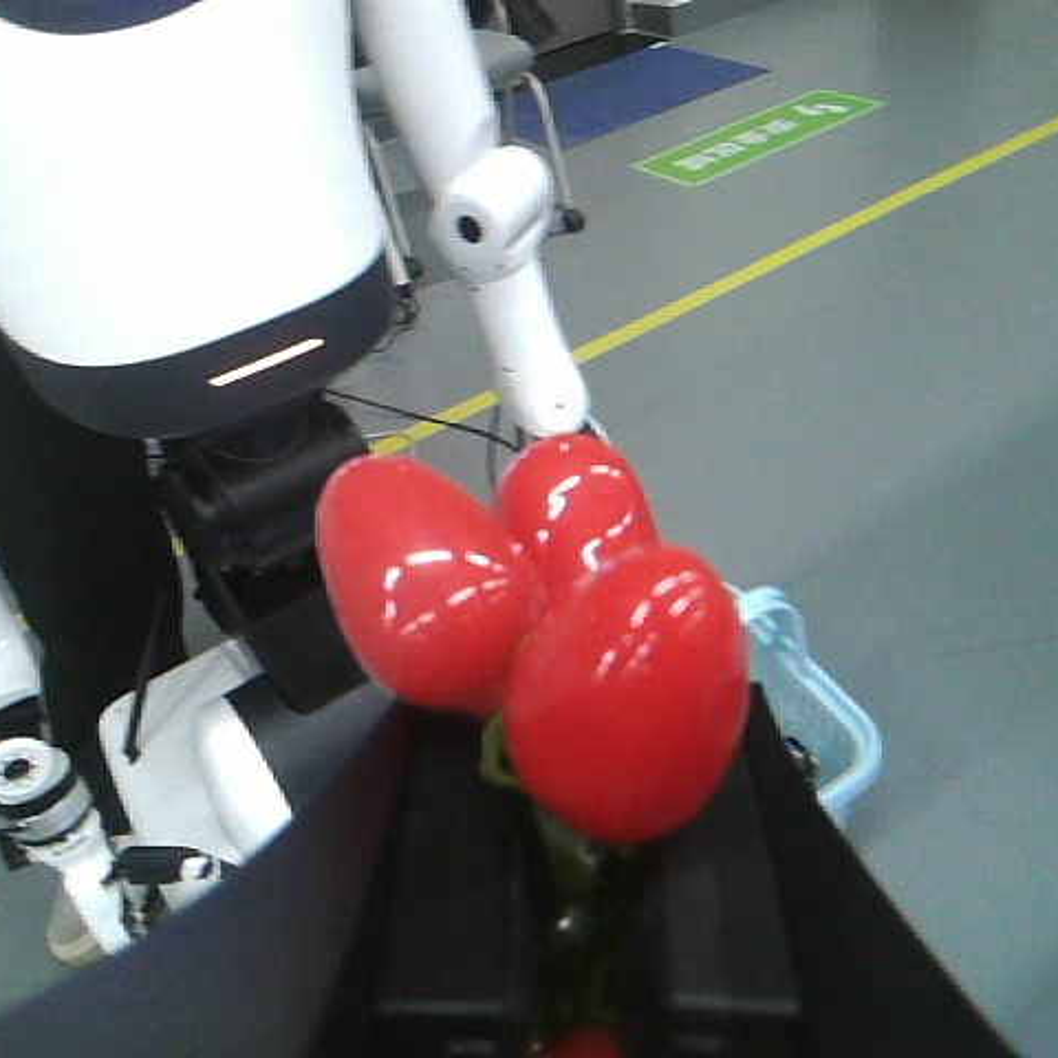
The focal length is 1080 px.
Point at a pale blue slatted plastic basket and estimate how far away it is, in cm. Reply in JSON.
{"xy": [812, 706], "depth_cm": 123.3}
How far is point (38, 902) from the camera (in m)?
1.426
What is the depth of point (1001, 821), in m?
1.298
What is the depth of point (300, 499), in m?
0.861
